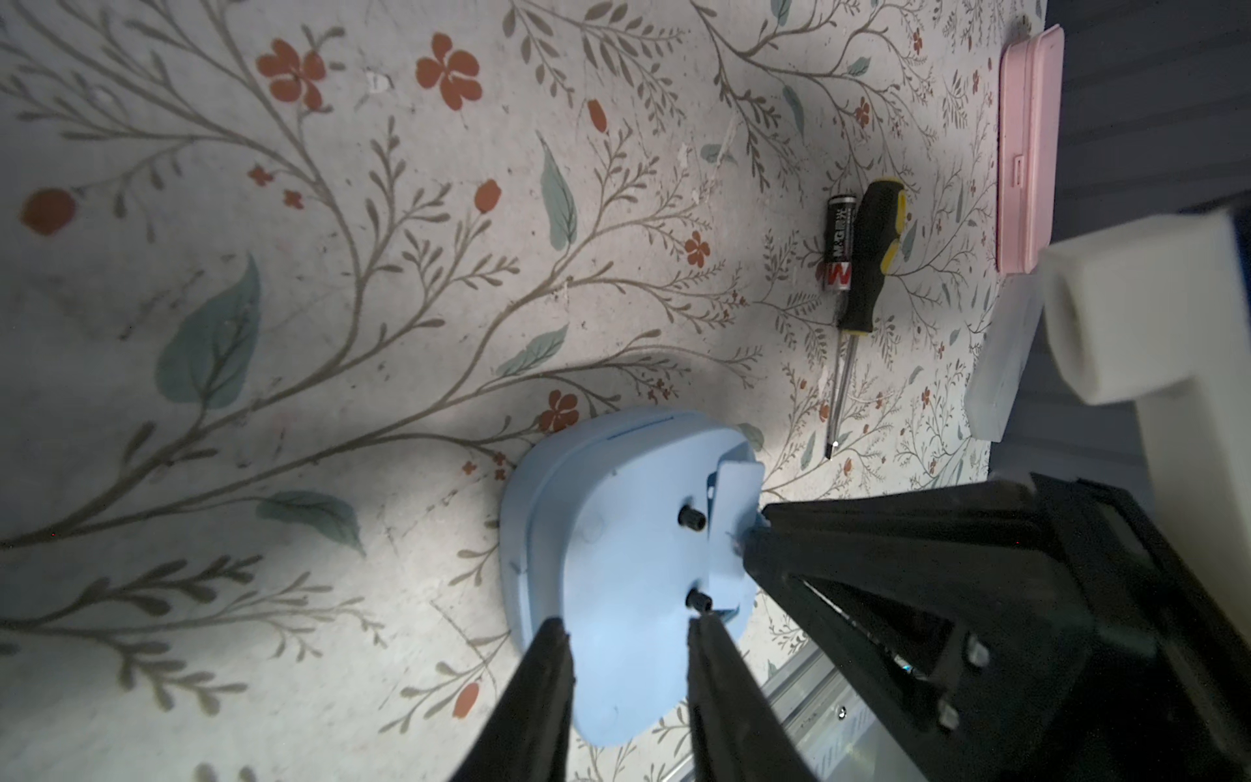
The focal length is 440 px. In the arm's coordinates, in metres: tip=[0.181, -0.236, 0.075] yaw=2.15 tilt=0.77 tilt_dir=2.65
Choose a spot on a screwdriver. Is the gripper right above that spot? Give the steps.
Screwdriver: at (872, 258)
Where the gripper would land: (573, 597)
Offset right in the picture ≈ 0.209 m
Offset up in the picture ≈ 0.098 m
Picture right, in the arm's axes = (cos(yaw), sin(yaw)) = (cos(2.15), sin(2.15)) = (-0.547, 0.837)
Picture up, in the arm's axes = (-sin(yaw), cos(yaw)) = (-0.837, -0.547)
Move = offset right × picture right + offset up × picture up = 0.209 × (-0.547, 0.837) + 0.098 × (-0.837, -0.547) = (-0.196, 0.121) m
Target = tip + move = (0.181, -0.236) + (-0.196, 0.121) = (-0.015, -0.115) m
Length of the move = √((-0.196)² + 0.121²) = 0.230 m
Lined up (within 0.02 m)? 0.230 ≥ 0.02, so no
